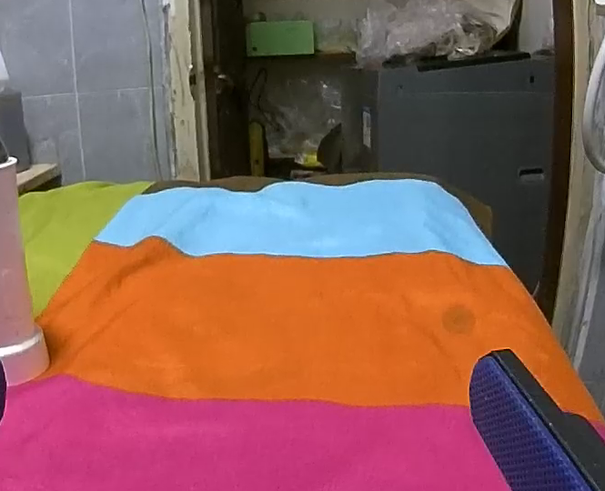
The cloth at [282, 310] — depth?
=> Around 379mm.
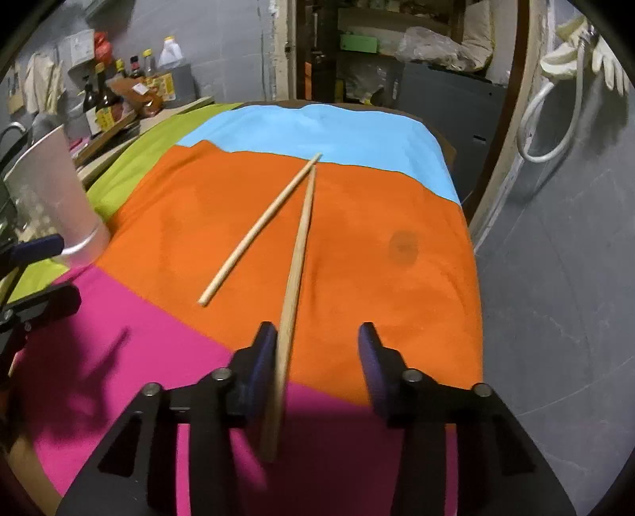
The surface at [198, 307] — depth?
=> Around 133mm.
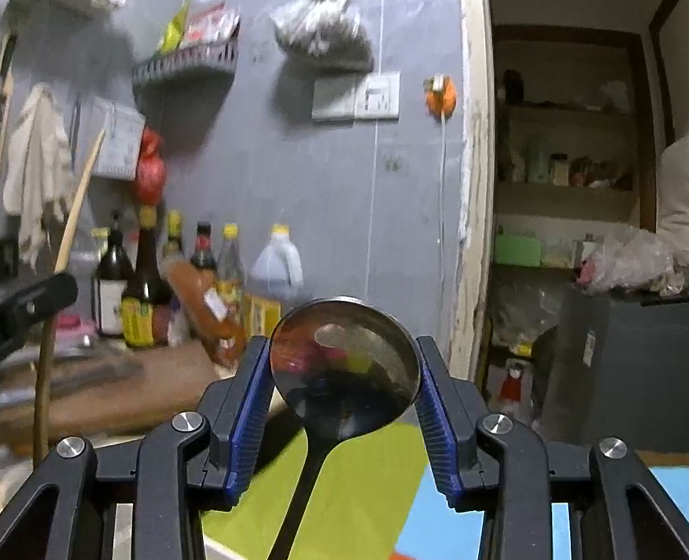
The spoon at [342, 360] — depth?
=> Around 105mm.
